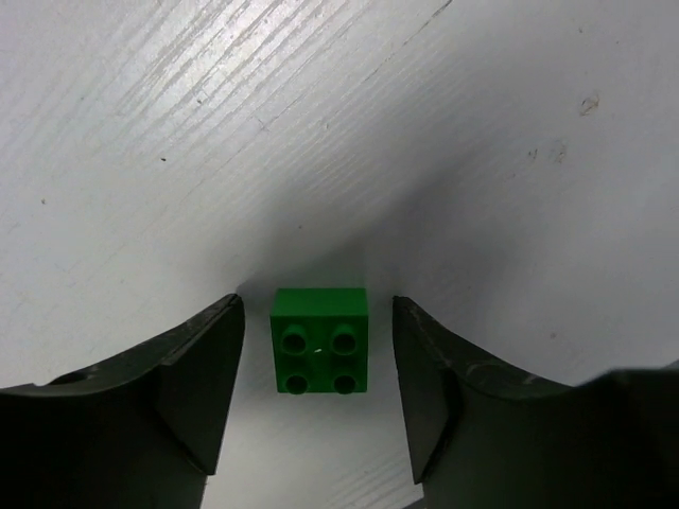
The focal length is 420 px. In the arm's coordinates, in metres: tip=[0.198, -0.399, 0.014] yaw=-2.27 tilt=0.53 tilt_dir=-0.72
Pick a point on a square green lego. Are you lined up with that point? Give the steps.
Square green lego: pixel (319, 323)
Spot straight below the gripper: (316, 305)
Gap right in the image ≈ 0.002 m
Gap up in the image ≈ 0.002 m
Image right, in the arm's axes = (cos(yaw), sin(yaw)) = (cos(-2.27), sin(-2.27)) = (-0.644, -0.765)
Image up, in the arm's axes = (-sin(yaw), cos(yaw)) = (0.765, -0.644)
Move = gap right × image right + gap up × image up = 0.002 × (-0.644, -0.765) + 0.002 × (0.765, -0.644) = (0.000, -0.003) m
New position = tip + move = (0.198, -0.399) + (0.000, -0.003) = (0.198, -0.402) m
Length of the move = √(0.000² + (-0.003)²) = 0.003 m
Lined up (within 0.02 m)? 0.003 < 0.02, so yes
